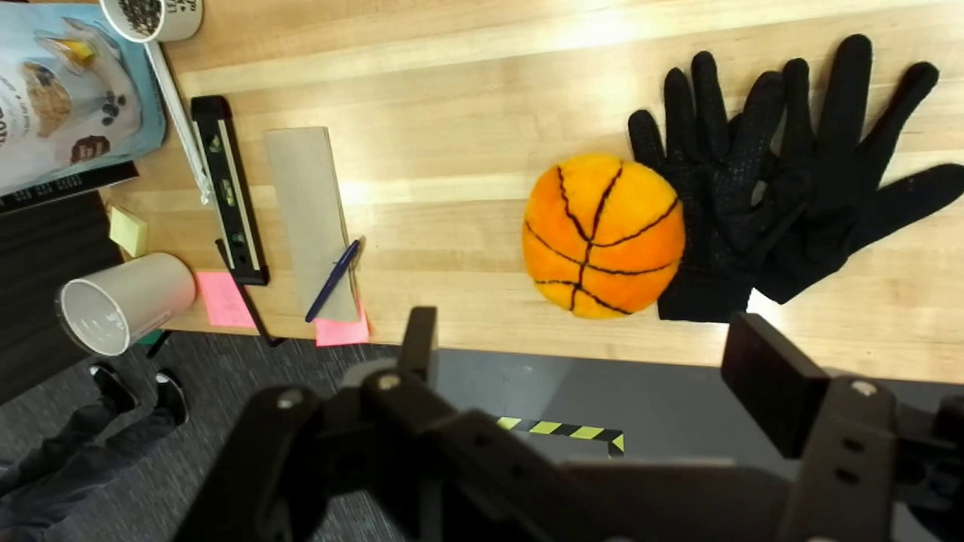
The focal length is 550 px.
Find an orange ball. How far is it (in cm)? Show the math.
Location: (604, 235)
Endpoints: (603, 154), (603, 318)
Apparent size = 318 - 154 = 164 px
Physical size ≈ 12.8 cm
Distance from the camera = focal length × physical size / apparent size = 550 × 12.8 / 164 = 42.9 cm
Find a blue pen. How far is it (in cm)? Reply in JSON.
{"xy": [346, 258], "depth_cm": 61.4}
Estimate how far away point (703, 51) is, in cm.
42.4
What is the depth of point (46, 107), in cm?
48.8
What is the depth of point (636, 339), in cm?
55.1
